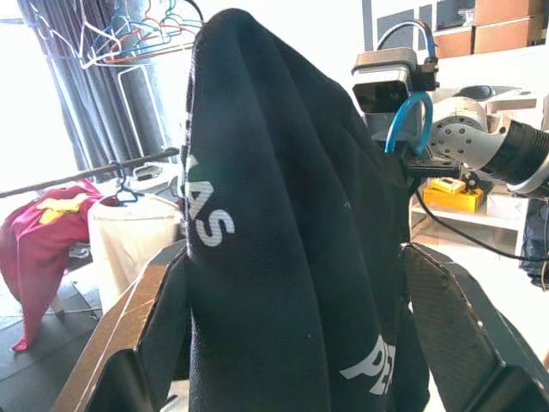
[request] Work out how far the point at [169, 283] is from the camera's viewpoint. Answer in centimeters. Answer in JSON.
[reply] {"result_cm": 8.2}
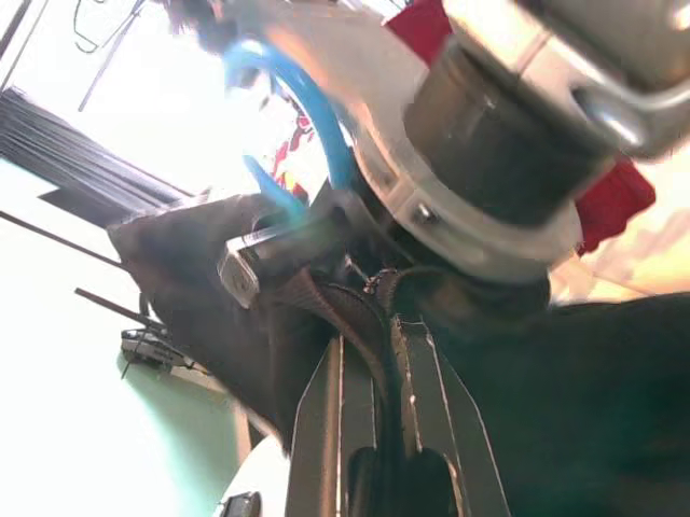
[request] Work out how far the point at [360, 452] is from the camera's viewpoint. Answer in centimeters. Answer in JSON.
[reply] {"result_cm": 6.4}
